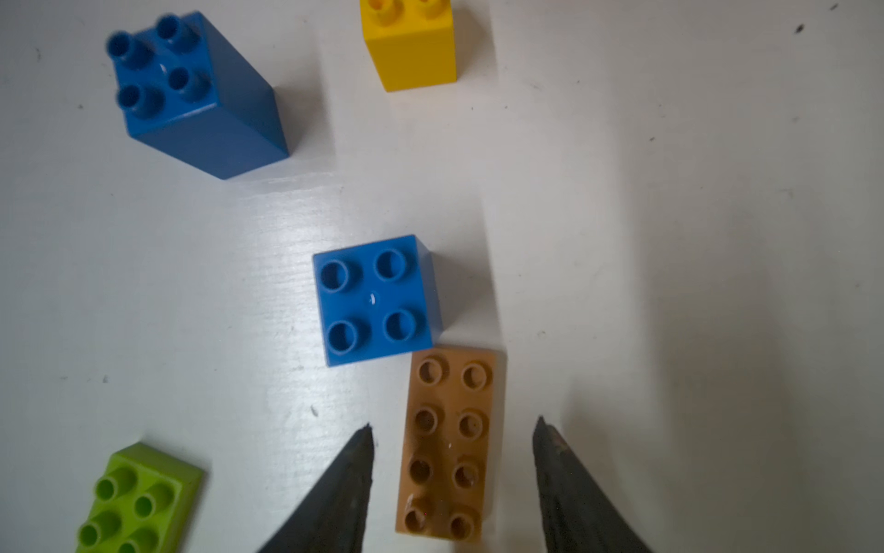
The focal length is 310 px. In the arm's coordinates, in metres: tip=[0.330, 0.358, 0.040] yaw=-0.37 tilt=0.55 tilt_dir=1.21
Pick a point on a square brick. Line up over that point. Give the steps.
Square brick: pixel (375, 300)
Spot straight below the gripper: (446, 428)
Gap right in the picture ≈ -0.022 m
Gap up in the picture ≈ 0.042 m
Picture right, in the arm's axes = (cos(yaw), sin(yaw)) = (cos(-0.37), sin(-0.37)) = (0.932, -0.362)
Picture up, in the arm's axes = (-sin(yaw), cos(yaw)) = (0.362, 0.932)
Move = gap right * picture right + gap up * picture up = -0.022 * (0.932, -0.362) + 0.042 * (0.362, 0.932) = (-0.005, 0.047) m
Goal = tip + move = (0.330, 0.358) + (-0.005, 0.047) = (0.325, 0.405) m
Length of the move = sqrt((-0.005)^2 + 0.047^2) = 0.047 m
Lined up to begin with (within 0.02 m)? 0.047 >= 0.02, so no
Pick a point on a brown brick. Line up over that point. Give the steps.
Brown brick: pixel (447, 479)
Spot straight below the gripper: (446, 428)
Gap right in the picture ≈ 0.001 m
Gap up in the picture ≈ -0.016 m
Picture right, in the arm's axes = (cos(yaw), sin(yaw)) = (cos(-0.37), sin(-0.37)) = (0.932, -0.362)
Picture up, in the arm's axes = (-sin(yaw), cos(yaw)) = (0.362, 0.932)
Move = gap right * picture right + gap up * picture up = 0.001 * (0.932, -0.362) + (-0.016) * (0.362, 0.932) = (-0.005, -0.015) m
Goal = tip + move = (0.330, 0.358) + (-0.005, -0.015) = (0.325, 0.343) m
Length of the move = sqrt((-0.005)^2 + (-0.015)^2) = 0.016 m
Lined up to begin with (within 0.02 m)? 0.016 < 0.02, so yes
